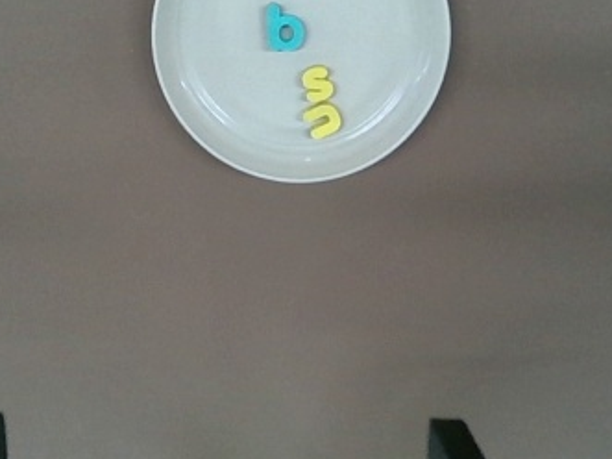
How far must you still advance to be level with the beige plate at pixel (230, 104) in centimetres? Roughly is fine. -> 36 cm
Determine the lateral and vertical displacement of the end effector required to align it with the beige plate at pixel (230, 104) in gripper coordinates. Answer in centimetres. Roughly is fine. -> 1 cm left, 7 cm up
